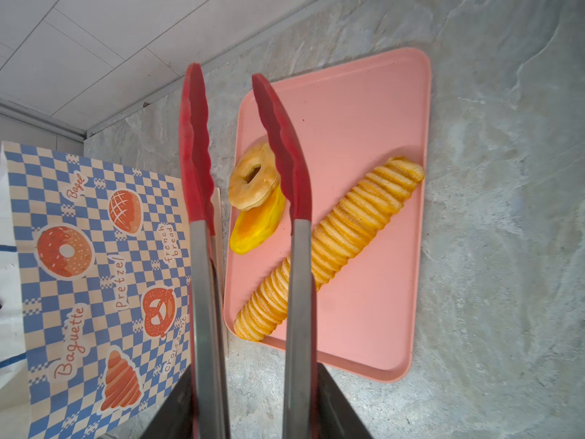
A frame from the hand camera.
**Find the distance between the doughnut near (63, 246) and the camera.**
About 22.6cm from the camera.

**What is the distance between the camera and the tray near (358, 105)?**
Looks like 33.0cm.

**What's the remaining forward stroke to the ridged baguette near (363, 211)?**
I'd say 21.3cm.

**Could you tell me the side and height adjustment to line the gripper up with the tray near (358, 105)?**
I'd say 13.4cm right and 8.3cm up.

